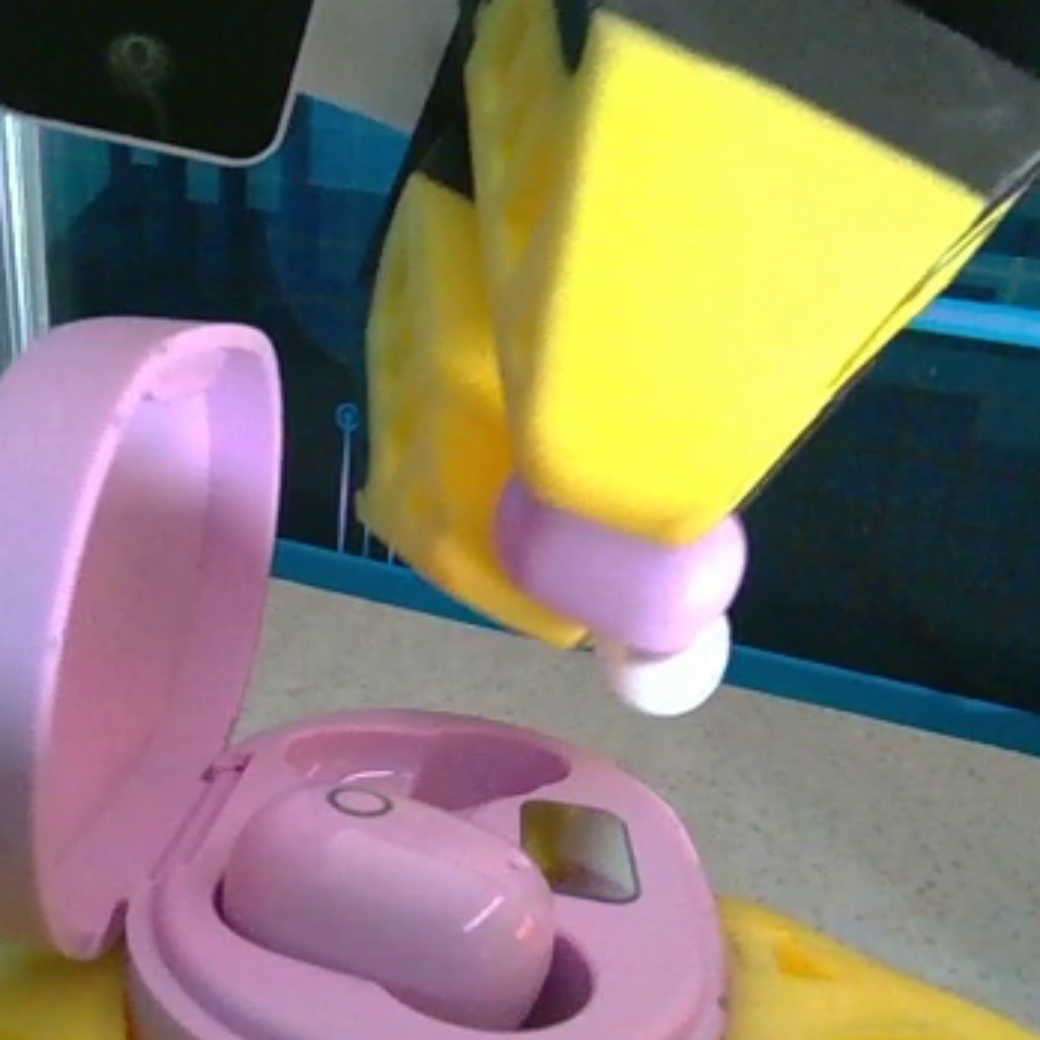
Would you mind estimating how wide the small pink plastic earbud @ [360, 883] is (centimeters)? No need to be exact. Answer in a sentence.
It's about 1 cm across.
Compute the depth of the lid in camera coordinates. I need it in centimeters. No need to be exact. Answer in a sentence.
It's 9 cm away.
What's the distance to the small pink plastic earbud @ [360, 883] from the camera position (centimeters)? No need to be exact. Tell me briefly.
Roughly 7 cm.
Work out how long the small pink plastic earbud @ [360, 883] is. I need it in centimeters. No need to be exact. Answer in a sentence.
It measures roughly 2 cm.
